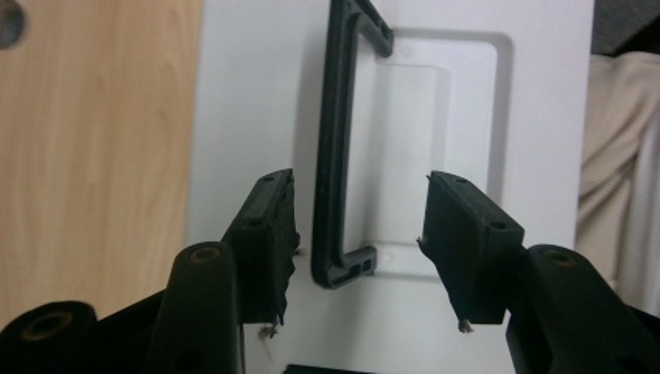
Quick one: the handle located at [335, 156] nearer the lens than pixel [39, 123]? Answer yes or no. yes
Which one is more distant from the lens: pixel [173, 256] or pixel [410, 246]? pixel [173, 256]
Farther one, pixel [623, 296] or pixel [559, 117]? pixel [623, 296]
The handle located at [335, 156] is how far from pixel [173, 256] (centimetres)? 24.8 centimeters
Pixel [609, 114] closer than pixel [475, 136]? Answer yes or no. no
